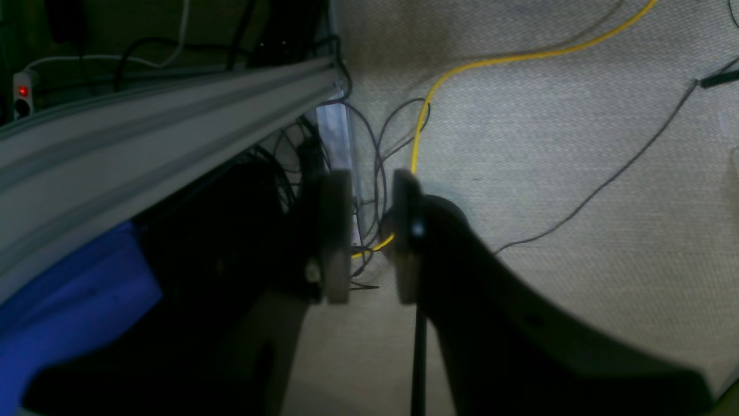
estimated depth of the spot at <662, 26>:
420 mm
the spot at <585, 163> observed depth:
517 mm
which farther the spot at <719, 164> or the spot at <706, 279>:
the spot at <706, 279>
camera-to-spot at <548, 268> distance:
604 mm
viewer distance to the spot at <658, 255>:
552 mm
